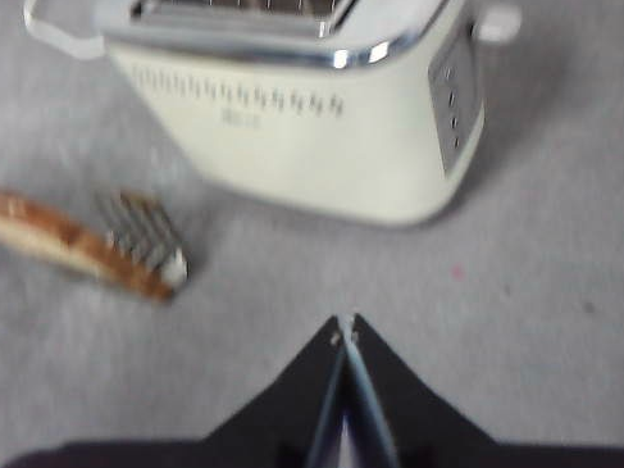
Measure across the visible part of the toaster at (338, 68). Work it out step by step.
Real size ≈ 25.0 cm
Edges: (119, 65), (479, 70)
Size in pixels = √((479 - 119)² + (70 - 65)²) = 360 px
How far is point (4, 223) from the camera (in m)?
0.368
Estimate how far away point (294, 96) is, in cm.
34.7
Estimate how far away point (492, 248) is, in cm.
42.7
